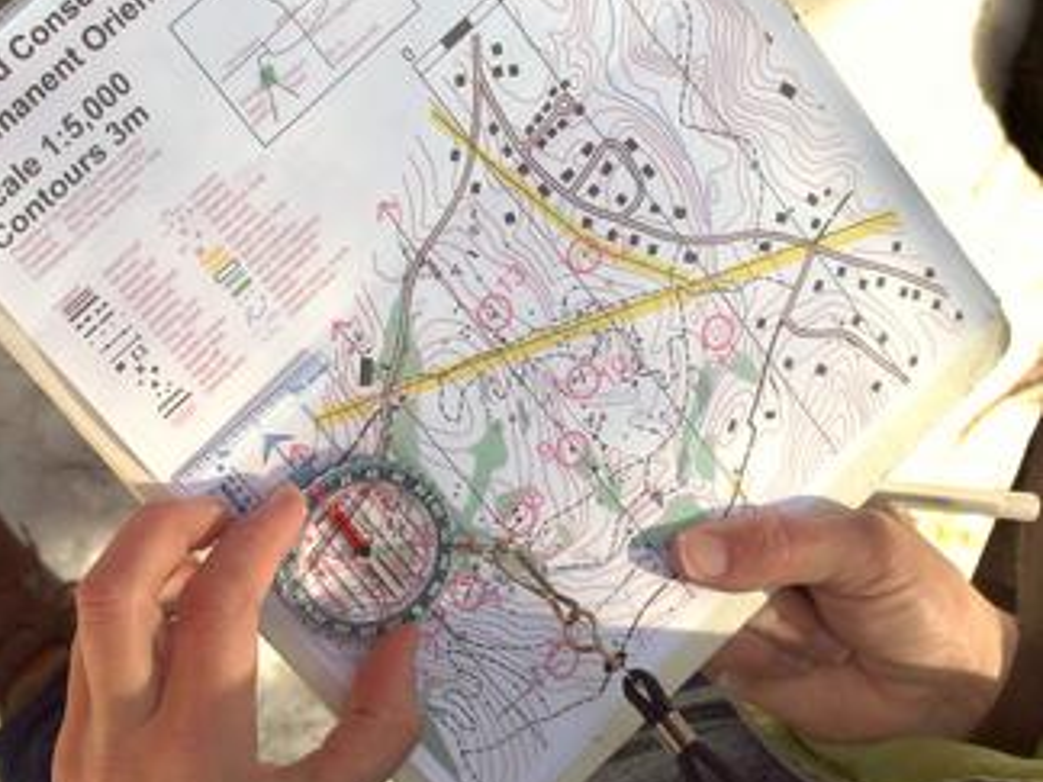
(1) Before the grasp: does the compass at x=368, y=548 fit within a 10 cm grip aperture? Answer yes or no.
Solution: yes
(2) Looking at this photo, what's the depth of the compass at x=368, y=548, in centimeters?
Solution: 68.9
